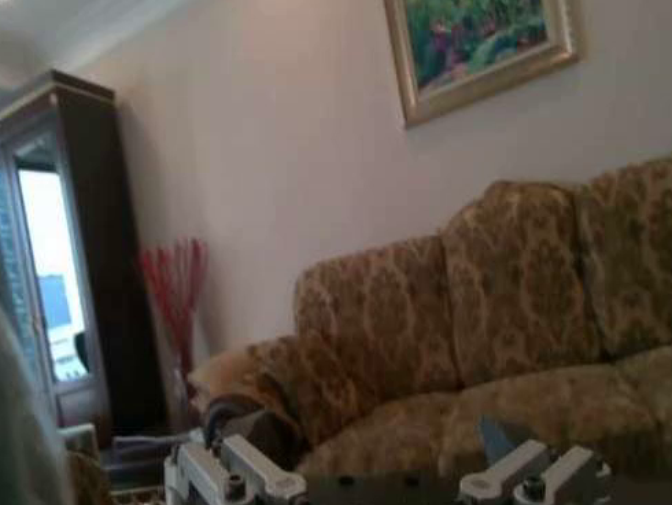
Which is farther away in this picture, the spot at column 232, row 103 or the spot at column 643, row 465? Answer: spot at column 232, row 103
Is the spot at column 150, row 150 nearer the camera than the spot at column 291, row 246 is? Answer: No
does the spot at column 261, row 73 sit further than 5.3 m away from the lens Answer: No
For this image, determine the depth of the spot at column 198, row 52. Report lengths in meters. No need to be exact. Answer: 2.7
